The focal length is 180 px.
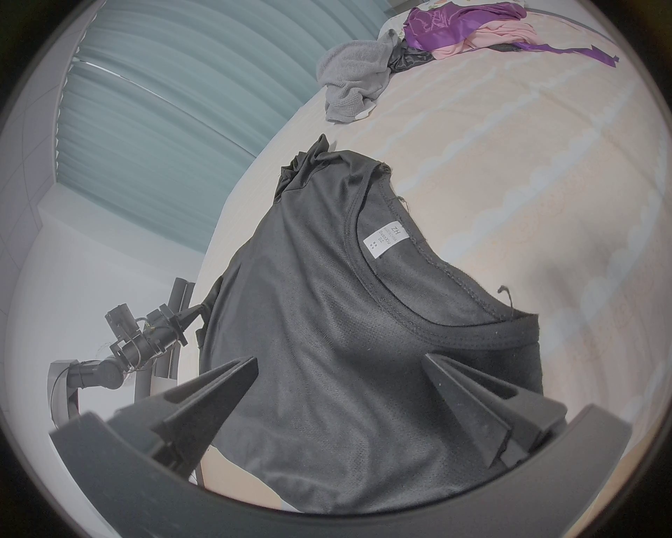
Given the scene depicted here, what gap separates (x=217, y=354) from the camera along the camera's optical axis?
0.920 feet

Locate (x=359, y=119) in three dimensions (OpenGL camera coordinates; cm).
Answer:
(4.1, 25.7, -25.5)

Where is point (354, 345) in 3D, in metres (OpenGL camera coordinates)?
(0.013, -0.052, -0.120)

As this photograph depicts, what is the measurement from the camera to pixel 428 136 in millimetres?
148

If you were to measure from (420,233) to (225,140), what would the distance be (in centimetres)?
173.5

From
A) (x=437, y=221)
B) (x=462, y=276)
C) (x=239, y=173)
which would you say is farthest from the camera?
(x=239, y=173)

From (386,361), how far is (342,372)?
3.4 cm

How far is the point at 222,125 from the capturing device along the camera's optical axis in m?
1.033

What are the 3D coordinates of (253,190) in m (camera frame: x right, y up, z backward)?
(-0.287, 0.275, -0.572)

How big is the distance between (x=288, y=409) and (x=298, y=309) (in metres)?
0.093

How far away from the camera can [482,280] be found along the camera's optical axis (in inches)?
3.45

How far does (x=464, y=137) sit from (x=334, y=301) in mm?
188

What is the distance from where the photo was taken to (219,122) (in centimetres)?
100.6

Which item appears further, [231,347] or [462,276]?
[231,347]

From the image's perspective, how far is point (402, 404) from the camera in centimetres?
8.5

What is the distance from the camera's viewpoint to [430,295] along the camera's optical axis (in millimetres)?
106

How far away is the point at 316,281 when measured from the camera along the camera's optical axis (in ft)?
0.553

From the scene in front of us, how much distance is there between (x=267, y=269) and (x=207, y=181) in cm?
180.3

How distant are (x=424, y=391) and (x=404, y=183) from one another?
0.528ft

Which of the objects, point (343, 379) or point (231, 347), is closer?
point (343, 379)

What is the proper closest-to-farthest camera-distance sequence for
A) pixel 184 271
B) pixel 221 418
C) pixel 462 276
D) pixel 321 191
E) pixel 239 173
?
1. pixel 221 418
2. pixel 462 276
3. pixel 321 191
4. pixel 239 173
5. pixel 184 271

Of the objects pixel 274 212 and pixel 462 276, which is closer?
pixel 462 276

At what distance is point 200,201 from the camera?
155.3 cm
